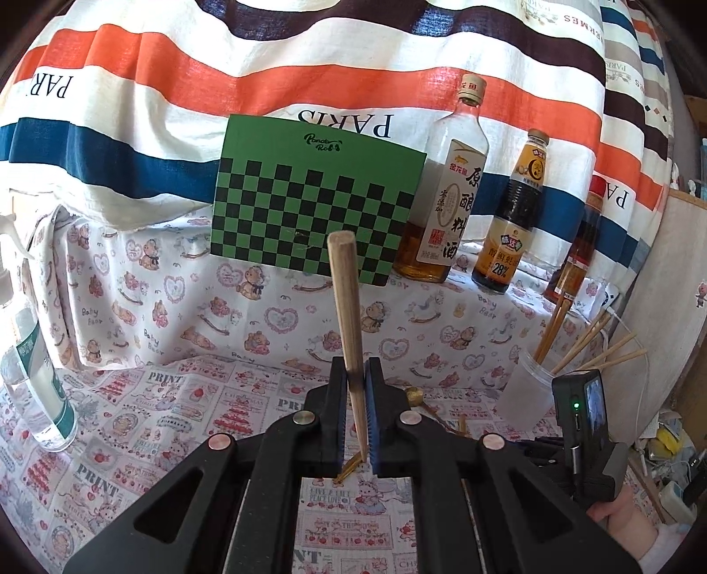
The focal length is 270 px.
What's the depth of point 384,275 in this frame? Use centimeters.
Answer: Close to 26 cm.
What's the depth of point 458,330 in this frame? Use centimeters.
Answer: Close to 33 cm.
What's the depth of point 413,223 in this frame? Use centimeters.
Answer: Close to 29 cm.
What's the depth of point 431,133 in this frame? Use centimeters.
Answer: Close to 25 cm.
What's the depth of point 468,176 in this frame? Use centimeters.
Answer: Close to 26 cm.
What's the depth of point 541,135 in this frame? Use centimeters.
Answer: Close to 26 cm.
